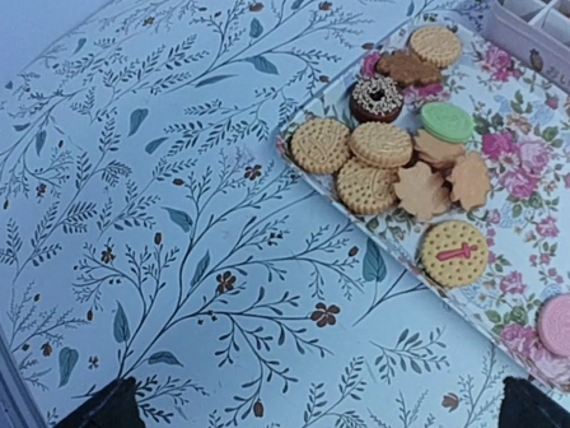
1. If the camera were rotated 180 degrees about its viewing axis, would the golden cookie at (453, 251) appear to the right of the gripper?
no
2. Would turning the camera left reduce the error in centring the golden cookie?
no
